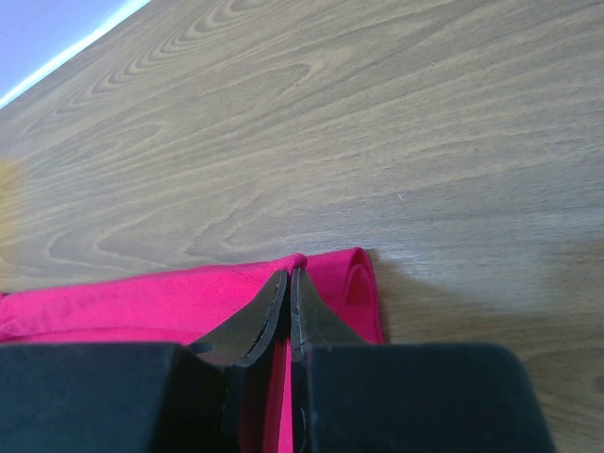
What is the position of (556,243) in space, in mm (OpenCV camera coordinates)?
(95, 5, 138)

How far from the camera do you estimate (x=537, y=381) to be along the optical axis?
0.14 metres

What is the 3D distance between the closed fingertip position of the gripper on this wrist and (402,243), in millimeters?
58

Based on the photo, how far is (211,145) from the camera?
0.27 metres

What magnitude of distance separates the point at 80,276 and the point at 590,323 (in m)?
0.39

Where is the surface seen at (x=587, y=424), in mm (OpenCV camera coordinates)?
(97, 66, 126)

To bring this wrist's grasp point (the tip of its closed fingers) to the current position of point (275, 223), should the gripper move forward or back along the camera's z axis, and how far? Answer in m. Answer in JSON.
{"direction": "forward", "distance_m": 0.072}

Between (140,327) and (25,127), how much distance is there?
42.0cm

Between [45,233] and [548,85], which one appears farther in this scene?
[45,233]

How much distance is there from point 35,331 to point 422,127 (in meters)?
0.39

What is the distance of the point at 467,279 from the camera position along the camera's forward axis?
15.4 cm

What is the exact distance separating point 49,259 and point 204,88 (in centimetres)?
27.1

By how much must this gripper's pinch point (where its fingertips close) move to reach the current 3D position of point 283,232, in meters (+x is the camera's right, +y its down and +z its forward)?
(-0.006, -0.017, 0.067)

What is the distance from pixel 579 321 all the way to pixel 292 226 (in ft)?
0.45

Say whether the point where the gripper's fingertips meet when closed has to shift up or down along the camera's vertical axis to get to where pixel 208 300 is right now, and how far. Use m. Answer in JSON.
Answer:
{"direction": "down", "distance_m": 0.024}

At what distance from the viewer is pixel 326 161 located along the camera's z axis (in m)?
0.21

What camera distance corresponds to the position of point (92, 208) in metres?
0.36

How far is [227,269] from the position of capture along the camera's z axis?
0.23m

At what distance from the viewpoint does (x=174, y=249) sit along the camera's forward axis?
273 mm

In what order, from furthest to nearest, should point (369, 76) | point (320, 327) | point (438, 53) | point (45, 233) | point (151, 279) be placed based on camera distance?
point (45, 233) > point (151, 279) > point (369, 76) > point (438, 53) > point (320, 327)

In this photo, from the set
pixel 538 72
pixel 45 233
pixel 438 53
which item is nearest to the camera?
pixel 538 72

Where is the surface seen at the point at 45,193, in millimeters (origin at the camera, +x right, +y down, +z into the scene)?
(-303, -42, 433)

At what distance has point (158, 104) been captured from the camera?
31.7 centimetres

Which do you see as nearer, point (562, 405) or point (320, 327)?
point (320, 327)

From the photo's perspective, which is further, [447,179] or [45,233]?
[45,233]

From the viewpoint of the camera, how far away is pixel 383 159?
0.609 ft

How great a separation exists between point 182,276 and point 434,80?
0.621 feet
